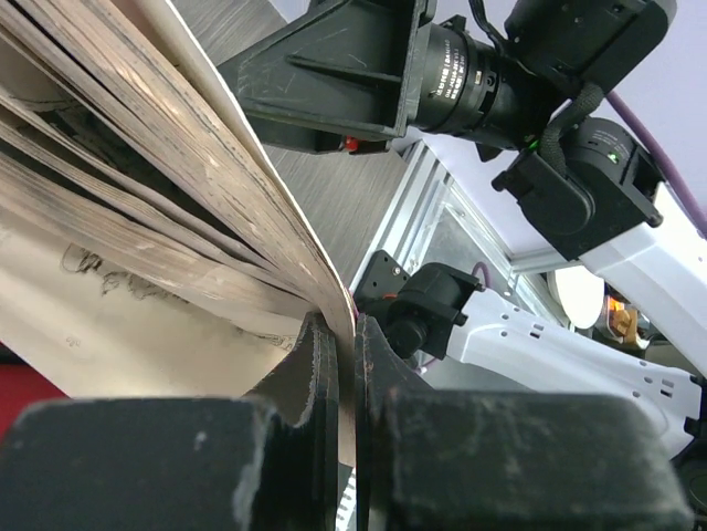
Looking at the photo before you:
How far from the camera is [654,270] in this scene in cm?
26.0

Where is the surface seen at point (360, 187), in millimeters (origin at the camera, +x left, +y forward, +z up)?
(-8, 563, 104)

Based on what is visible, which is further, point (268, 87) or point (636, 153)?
point (636, 153)

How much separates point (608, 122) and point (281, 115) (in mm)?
213

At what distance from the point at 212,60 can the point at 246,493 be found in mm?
502

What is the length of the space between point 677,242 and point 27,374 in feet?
1.366

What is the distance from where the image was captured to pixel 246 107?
0.172 metres

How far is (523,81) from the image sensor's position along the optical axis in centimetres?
25.1

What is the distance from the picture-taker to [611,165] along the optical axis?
246 mm

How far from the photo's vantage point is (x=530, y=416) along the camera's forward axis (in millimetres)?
34

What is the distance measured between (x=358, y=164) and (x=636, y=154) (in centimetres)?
35.2

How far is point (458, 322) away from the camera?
39.3cm

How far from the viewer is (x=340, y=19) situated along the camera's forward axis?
0.181 m

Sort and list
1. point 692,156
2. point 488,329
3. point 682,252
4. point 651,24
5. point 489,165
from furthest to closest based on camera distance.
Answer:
point 489,165 > point 692,156 > point 488,329 > point 682,252 > point 651,24

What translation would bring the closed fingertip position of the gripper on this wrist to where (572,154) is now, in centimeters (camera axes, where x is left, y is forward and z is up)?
(-12.9, 9.8, 8.3)

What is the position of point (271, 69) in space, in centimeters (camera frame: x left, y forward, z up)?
(3.4, 17.4, 8.0)

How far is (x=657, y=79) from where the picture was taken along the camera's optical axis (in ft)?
1.493

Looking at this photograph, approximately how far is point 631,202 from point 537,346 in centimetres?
16.5

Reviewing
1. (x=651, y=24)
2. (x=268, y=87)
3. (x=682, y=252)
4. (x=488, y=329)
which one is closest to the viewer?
(x=268, y=87)

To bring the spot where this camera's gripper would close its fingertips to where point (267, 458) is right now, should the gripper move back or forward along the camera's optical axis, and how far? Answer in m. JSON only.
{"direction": "back", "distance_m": 0.112}

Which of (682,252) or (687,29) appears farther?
(687,29)

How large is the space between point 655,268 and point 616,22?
14.1 cm

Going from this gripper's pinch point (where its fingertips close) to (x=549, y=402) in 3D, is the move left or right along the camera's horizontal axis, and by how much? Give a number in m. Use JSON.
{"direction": "right", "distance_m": 0.019}

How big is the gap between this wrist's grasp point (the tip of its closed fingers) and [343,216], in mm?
393

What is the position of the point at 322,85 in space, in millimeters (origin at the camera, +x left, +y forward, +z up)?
(14, 181, 76)

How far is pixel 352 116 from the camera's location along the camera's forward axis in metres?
0.187

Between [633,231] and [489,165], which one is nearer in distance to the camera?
[633,231]
